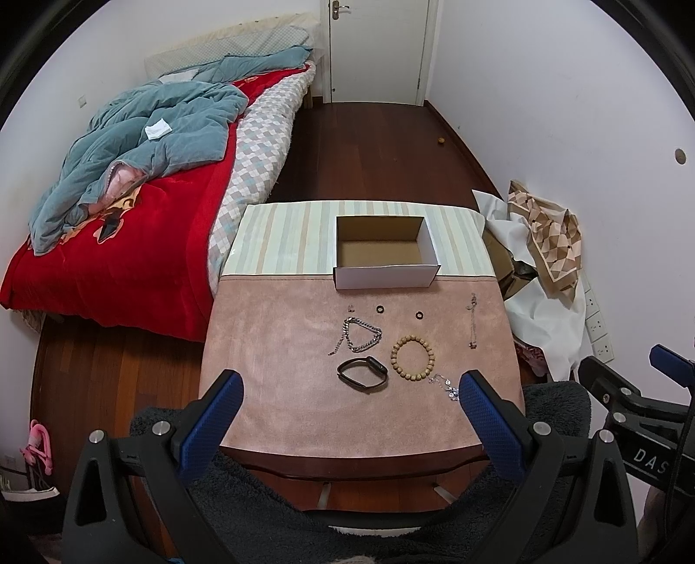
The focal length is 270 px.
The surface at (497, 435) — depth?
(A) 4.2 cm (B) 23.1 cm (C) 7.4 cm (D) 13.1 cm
(C) 7.4 cm
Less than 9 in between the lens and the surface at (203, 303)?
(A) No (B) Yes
(A) No
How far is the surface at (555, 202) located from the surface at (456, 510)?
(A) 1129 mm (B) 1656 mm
(A) 1129 mm
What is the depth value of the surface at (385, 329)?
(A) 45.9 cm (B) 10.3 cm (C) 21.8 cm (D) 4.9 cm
(A) 45.9 cm
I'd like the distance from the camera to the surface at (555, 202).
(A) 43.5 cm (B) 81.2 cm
(B) 81.2 cm
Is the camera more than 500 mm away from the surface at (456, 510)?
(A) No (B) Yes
(A) No
